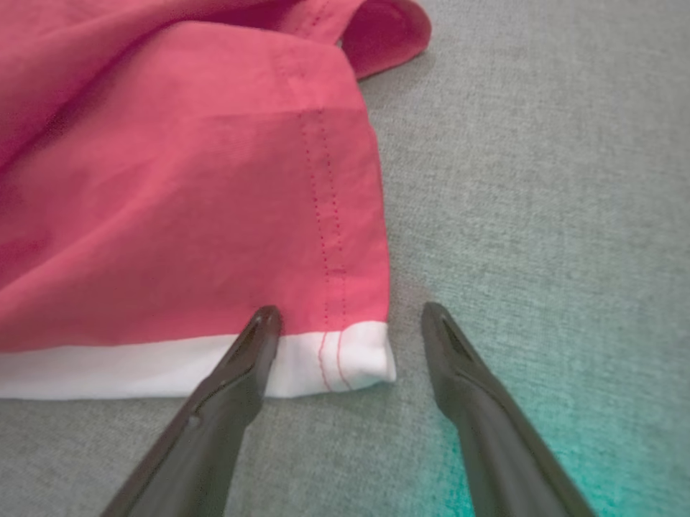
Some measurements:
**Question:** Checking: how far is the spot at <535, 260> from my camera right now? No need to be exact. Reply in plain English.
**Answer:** Around 10 cm.

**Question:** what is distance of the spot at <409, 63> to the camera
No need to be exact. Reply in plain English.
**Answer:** Somewhere near 15 cm.

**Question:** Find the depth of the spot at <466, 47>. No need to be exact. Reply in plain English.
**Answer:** Looks like 16 cm.

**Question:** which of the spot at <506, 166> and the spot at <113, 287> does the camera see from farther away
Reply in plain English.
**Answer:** That would be the spot at <506, 166>.

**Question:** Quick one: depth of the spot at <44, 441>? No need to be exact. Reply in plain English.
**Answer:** 10 cm.

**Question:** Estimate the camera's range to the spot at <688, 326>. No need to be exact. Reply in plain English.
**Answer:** Approximately 9 cm.

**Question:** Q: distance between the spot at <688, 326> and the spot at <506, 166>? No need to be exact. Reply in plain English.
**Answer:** Around 7 cm, point to point.

